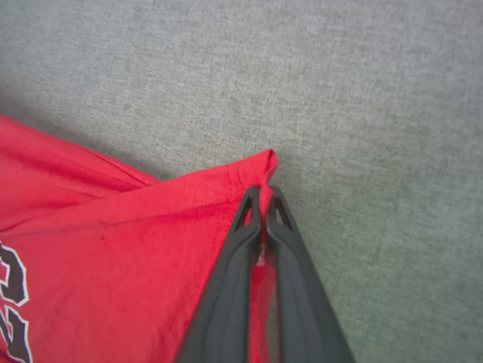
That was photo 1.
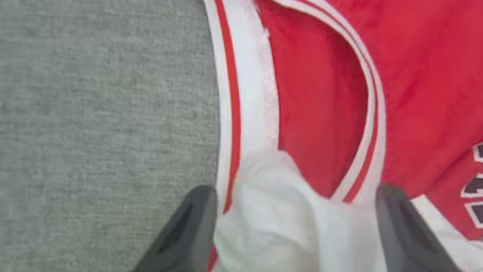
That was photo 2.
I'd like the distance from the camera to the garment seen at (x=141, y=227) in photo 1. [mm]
141 millimetres.

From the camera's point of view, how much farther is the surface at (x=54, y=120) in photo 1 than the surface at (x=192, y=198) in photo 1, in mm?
Estimated 45 millimetres.

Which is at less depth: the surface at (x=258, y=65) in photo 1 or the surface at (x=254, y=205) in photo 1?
Going with the surface at (x=254, y=205) in photo 1.

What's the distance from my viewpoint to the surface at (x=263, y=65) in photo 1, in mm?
The depth is 129 millimetres.

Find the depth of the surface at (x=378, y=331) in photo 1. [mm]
Close to 106 millimetres.

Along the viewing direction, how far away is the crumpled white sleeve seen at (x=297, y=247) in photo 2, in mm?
Around 127 millimetres.

